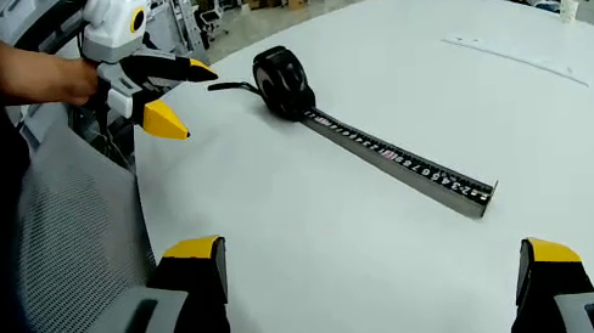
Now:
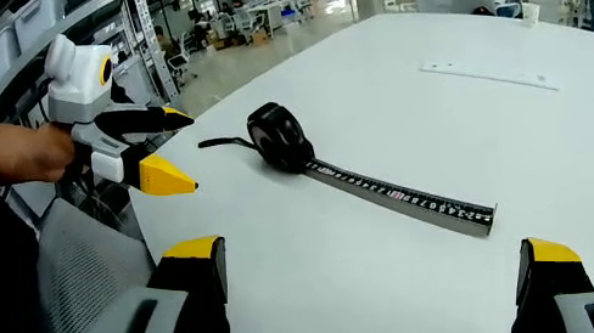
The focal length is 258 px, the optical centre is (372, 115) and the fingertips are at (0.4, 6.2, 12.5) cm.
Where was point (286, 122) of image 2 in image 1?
[289, 64]
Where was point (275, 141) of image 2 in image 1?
[276, 84]
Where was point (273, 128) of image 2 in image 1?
[275, 70]
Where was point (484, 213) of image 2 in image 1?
[481, 190]
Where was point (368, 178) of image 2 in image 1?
[363, 132]
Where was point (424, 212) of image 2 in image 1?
[416, 178]
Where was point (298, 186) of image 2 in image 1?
[295, 135]
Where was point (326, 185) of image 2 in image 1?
[322, 136]
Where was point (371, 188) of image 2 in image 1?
[365, 144]
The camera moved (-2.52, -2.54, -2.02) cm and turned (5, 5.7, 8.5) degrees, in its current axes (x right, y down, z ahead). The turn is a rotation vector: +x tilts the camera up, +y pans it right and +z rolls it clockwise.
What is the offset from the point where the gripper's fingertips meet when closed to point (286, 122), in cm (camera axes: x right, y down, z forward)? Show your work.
In image 1: (289, 64)
Lens distortion: small
Without the rotation = (289, 64) rotated by (-5, -5.7, -8.5) degrees = (256, 101)
Disparity in x = 256 - 286 = -30 px
Pixels from centre = 256 - 372 = -116 px
Depth = (focal length * move right - pixels from centre * move ahead) / disparity = (258 * (-2.52) - (-116) * (-2.02)) / (-30) = (-650.16 - 234.32) / (-30) = -884.48 / (-30) = 29.5 cm
Right of the camera ~ -10.2 cm
Down from the camera ~ 0.8 cm
Offset = (right, down, depth) - fingertips = (-10.2, 0.8, 29.5) - (0.4, 6.2, 12.5) = (-10.6, -5.4, 17.0) cm
Would the fingertips close on that exact spot? no
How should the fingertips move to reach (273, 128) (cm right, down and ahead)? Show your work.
In image 1: (275, 70)
Lens distortion: small
Without the rotation = (275, 70) rotated by (-5, -5.7, -8.5) degrees = (241, 109)
Disparity in x = 241 - 273 = -32 px
Pixels from centre = 241 - 372 = -131 px
Depth = (focal length * move right - pixels from centre * move ahead) / disparity = (258 * (-2.52) - (-131) * (-2.02)) / (-32) = (-650.16 - 264.62) / (-32) = -914.78 / (-32) = 28.6 cm
Right of the camera ~ -11.6 cm
Down from the camera ~ 1.5 cm
Offset = (right, down, depth) - fingertips = (-11.6, 1.5, 28.6) - (0.4, 6.2, 12.5) = (-12.0, -4.7, 16.1) cm
Would the fingertips close on that exact spot? no
